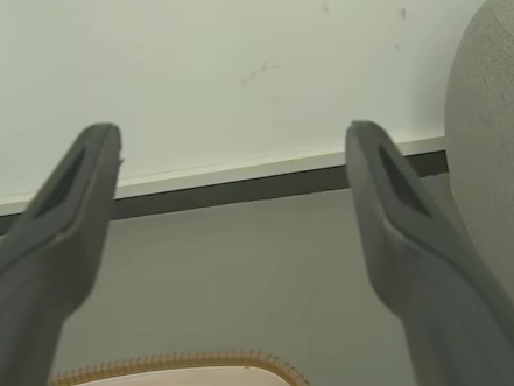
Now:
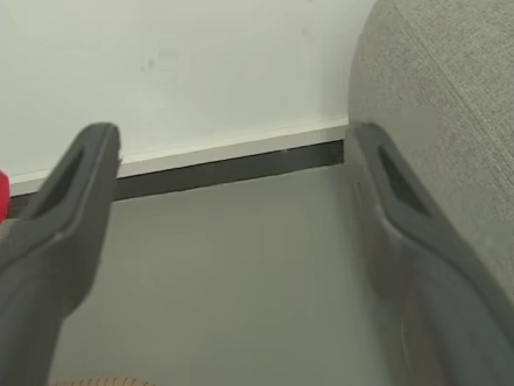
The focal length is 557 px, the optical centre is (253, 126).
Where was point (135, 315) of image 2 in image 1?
[241, 307]
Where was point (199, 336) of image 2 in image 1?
[302, 328]
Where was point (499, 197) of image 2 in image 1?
out of view
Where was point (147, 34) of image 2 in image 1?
[254, 50]
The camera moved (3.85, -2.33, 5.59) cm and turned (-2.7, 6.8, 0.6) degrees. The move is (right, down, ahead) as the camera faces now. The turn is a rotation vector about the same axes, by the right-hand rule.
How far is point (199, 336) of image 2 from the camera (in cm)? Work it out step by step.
In image 1: (302, 328)
Lens distortion: small
Without the rotation = (302, 328) rotated by (2.7, -6.8, -0.6) degrees = (237, 298)
Shift in x = 237 - 199 = 38 px
Pixels from centre = 237 - 253 = -16 px
Depth = (focal length × move right - pixels from centre × move ahead) / shift = (557 × 3.85 - (-16) × 5.59) / 38 = (2144.45 - (-89.44)) / 38 = 2233.89 / 38 = 58.8 cm
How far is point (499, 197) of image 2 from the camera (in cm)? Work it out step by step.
In image 1: out of view, so can't triangulate
Estimated depth ≈ 28.5 cm
